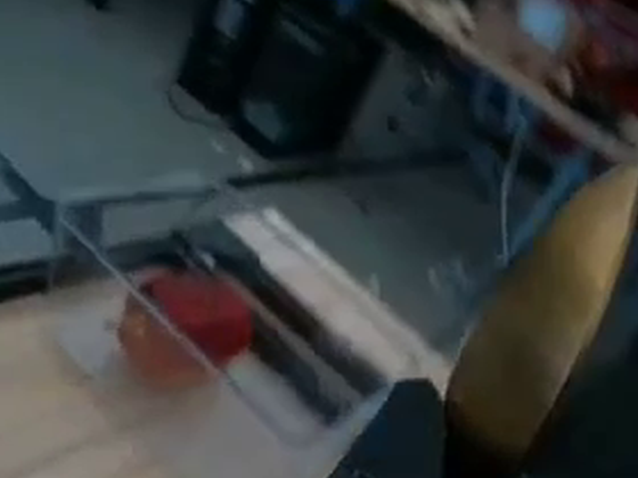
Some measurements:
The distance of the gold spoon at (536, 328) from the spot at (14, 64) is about 2.93 m.
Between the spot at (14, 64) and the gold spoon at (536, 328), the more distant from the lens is the spot at (14, 64).
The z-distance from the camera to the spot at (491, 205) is 3.69 m.
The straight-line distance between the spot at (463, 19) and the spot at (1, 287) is 2.73 m.
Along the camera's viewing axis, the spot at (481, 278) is 2.96 m out.
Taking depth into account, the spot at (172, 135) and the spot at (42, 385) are 2.40 m apart.
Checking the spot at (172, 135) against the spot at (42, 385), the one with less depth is the spot at (42, 385).
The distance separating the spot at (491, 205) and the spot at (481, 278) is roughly 0.83 m.
